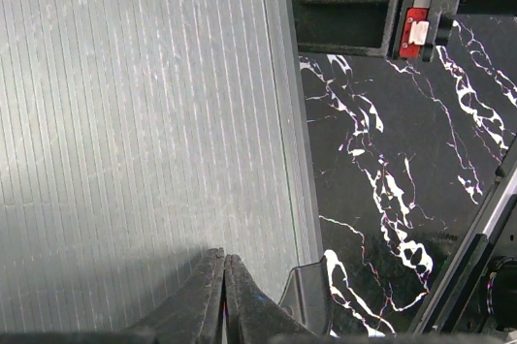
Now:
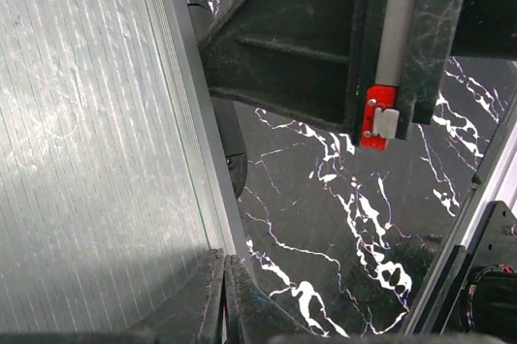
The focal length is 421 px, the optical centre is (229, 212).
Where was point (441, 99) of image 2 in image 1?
[469, 88]
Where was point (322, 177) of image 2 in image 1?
[351, 151]
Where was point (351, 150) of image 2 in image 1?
[380, 128]
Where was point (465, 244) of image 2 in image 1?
[486, 233]
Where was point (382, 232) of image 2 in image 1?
[406, 211]
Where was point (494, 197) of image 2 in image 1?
out of view
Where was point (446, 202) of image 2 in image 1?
[470, 189]
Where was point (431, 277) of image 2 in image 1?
[451, 262]
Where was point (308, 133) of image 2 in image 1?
[340, 107]
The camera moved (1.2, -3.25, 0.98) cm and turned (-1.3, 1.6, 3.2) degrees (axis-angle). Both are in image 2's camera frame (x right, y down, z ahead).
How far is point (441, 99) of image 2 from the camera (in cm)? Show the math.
Same point in image 1: (469, 88)
Lens distortion: small
Without the rotation = (469, 88) rotated by (1.3, -1.6, -3.2) degrees = (448, 67)
Parallax in y = 67 − 99 = -32 px
Pixels from centre = 67 − 212 = -145 px
Depth = (focal length × move down − pixels from centre × move ahead) / parallax = (421 × (-3.25) − (-145) × 0.98) / (-32) = (-1368.25 − (-142.1)) / (-32) = -1226.15 / (-32) = 38.3 cm
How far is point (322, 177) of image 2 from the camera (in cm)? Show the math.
Same point in image 1: (351, 151)
Lens distortion: small
Without the rotation = (351, 151) rotated by (1.3, -1.6, -3.2) degrees = (335, 135)
Parallax in y = 135 − 177 = -42 px
Pixels from centre = 135 − 212 = -77 px
Depth = (focal length × move down − pixels from centre × move ahead) / parallax = (421 × (-3.25) − (-77) × 0.98) / (-42) = (-1368.25 − (-75.46)) / (-42) = -1292.79 / (-42) = 30.8 cm
